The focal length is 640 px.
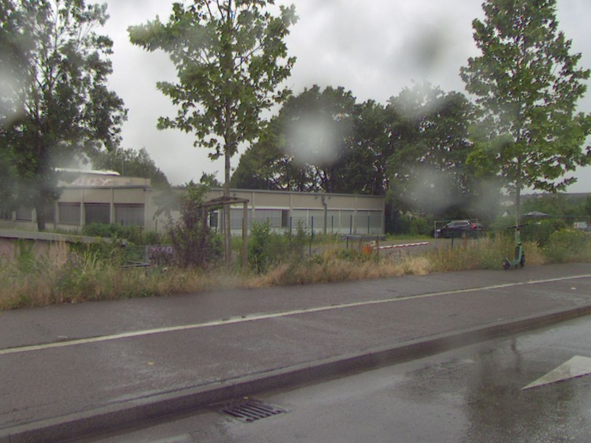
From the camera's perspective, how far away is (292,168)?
76.7m

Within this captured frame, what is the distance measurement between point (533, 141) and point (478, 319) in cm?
1242

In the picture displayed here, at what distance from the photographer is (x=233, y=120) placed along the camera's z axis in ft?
44.3

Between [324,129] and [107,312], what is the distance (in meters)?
66.0

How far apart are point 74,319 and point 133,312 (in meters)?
0.84

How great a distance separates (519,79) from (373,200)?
46.3m

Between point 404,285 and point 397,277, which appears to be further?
point 397,277

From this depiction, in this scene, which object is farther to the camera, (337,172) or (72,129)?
(337,172)

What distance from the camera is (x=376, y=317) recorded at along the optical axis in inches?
347

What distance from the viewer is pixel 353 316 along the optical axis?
8.79m

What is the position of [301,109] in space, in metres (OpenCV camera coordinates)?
(0.58, -12.78, 76.23)

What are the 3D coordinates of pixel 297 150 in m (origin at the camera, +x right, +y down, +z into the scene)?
(0.06, -8.18, 76.21)

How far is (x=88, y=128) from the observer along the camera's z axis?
124ft

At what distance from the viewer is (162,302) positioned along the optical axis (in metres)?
8.95

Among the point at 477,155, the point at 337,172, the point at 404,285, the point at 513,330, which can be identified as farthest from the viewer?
the point at 337,172

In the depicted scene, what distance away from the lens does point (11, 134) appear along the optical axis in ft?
102

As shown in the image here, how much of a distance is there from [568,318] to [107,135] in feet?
107

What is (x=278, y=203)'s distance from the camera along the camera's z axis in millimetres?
56230

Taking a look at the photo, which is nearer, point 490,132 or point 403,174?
point 490,132

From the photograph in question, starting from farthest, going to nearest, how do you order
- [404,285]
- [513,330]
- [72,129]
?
[72,129], [404,285], [513,330]

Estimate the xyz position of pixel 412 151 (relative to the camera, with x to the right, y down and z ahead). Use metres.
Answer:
(11.21, -6.68, 64.56)

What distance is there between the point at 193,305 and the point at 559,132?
1716 cm

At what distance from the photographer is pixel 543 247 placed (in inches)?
819
